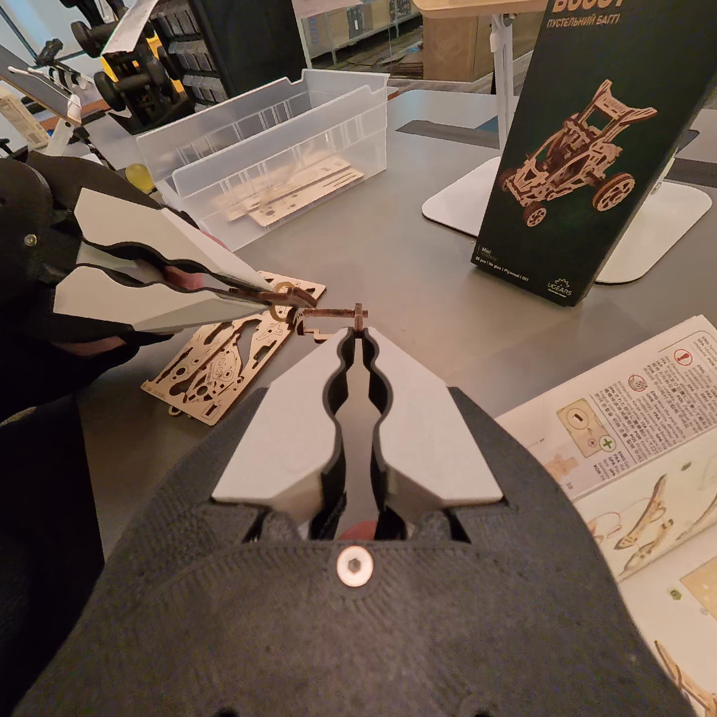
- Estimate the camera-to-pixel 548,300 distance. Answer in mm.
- 243 mm.
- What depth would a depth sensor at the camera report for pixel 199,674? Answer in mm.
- 39 mm.
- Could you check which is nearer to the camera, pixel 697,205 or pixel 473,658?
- Pixel 473,658.
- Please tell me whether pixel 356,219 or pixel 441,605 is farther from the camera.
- Pixel 356,219.
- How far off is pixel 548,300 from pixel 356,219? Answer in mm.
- 239 mm.
